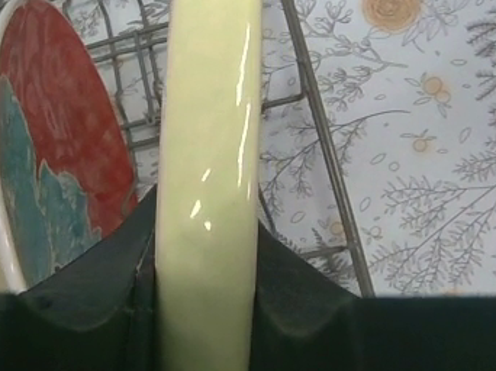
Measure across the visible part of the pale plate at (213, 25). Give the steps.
Real size: about 1.5 cm
Edge pixels: (160, 147), (259, 151)
Size in the image = sqrt((259 - 160)^2 + (151 - 147)^2) = 99 px
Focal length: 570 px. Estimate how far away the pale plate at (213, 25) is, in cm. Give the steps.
Distance from the camera = focal length * real size / size in the image = 570 * 1.5 / 99 = 8.6 cm
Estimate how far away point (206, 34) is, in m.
0.088
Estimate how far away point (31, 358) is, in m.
0.041
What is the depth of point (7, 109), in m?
0.239
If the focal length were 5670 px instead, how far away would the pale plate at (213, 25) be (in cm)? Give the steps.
Distance from the camera = focal length * real size / size in the image = 5670 * 1.5 / 99 = 85.9 cm
